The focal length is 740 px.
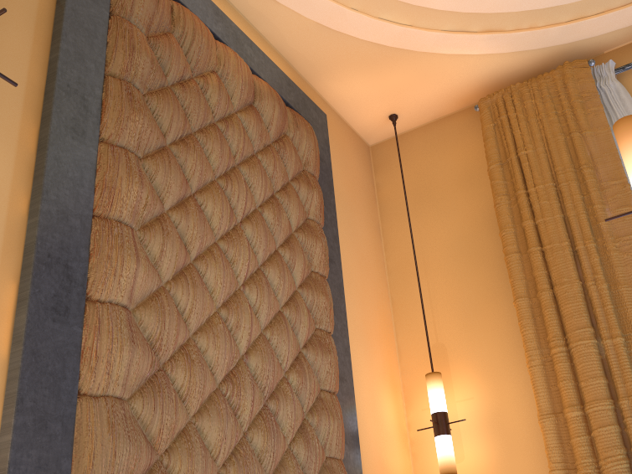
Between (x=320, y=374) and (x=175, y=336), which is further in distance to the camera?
(x=320, y=374)

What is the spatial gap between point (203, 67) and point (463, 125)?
206cm

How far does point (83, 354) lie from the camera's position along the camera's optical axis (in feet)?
7.16

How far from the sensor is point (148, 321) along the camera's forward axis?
95.6 inches

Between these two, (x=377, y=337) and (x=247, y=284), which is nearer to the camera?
(x=247, y=284)

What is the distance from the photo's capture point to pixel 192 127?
9.99 feet

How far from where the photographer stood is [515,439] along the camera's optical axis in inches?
150

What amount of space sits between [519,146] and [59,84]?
2.67 meters

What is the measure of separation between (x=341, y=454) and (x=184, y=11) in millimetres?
2038

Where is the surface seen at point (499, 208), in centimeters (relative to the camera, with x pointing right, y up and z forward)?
(103, 16, 414)

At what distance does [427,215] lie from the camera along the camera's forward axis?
181 inches

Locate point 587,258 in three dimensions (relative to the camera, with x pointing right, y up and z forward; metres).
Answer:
(1.40, -0.11, 3.77)

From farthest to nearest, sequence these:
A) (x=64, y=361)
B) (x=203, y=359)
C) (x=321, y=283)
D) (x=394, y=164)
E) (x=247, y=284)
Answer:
(x=394, y=164)
(x=321, y=283)
(x=247, y=284)
(x=203, y=359)
(x=64, y=361)

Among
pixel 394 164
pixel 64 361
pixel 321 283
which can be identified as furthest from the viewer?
pixel 394 164

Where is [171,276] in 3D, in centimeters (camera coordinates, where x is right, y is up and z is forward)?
(-50, -14, 261)

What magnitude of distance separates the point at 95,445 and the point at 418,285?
8.83ft

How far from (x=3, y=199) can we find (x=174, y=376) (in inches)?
30.1

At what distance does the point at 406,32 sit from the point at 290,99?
0.76 metres

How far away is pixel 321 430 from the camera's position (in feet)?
10.4

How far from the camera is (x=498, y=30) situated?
4.16m

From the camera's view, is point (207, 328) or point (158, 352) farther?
point (207, 328)

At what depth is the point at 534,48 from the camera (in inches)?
169

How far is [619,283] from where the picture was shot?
3.65 m
